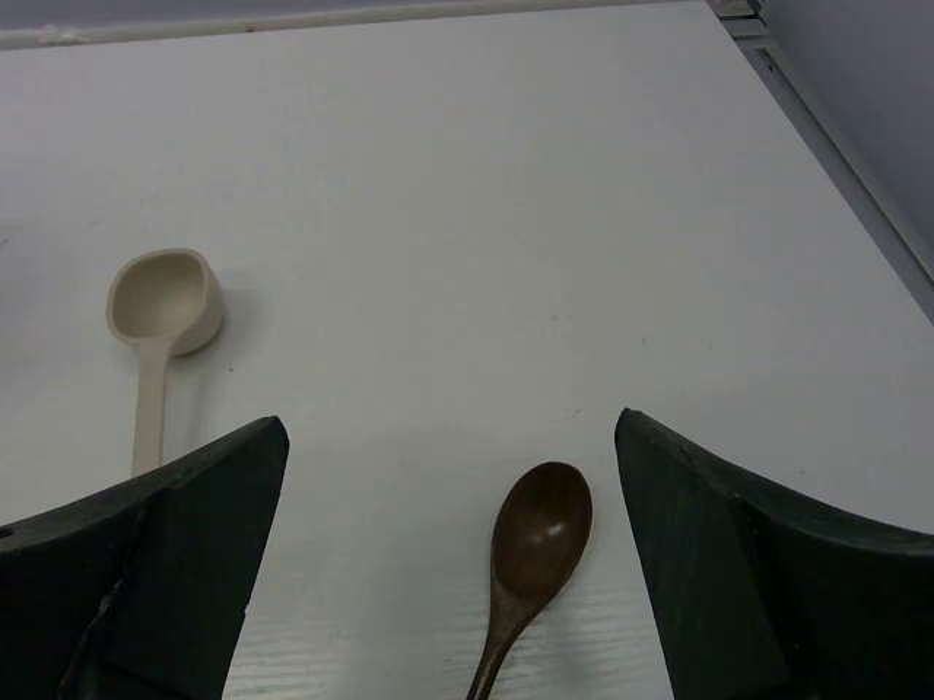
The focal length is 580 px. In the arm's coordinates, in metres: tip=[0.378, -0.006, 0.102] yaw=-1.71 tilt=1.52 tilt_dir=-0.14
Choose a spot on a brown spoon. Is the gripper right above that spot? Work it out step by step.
Brown spoon: at (540, 534)
Going straight down, the gripper lands at: (460, 536)
Error right in the image ≈ 0.029 m
Error up in the image ≈ -0.004 m
Image right, in the arm's axes = (cos(yaw), sin(yaw)) = (cos(-1.71), sin(-1.71)) = (-0.139, -0.990)
Image up, in the arm's axes = (-sin(yaw), cos(yaw)) = (0.990, -0.139)
Move = error right * image right + error up * image up = 0.029 * (-0.139, -0.990) + (-0.004) * (0.990, -0.139) = (-0.008, -0.028) m
New position = tip + move = (0.378, -0.006) + (-0.008, -0.028) = (0.370, -0.034) m
Distance to move = sqrt((-0.008)^2 + (-0.028)^2) = 0.029 m
Lined up (within 0.02 m)? 0.029 >= 0.02, so no
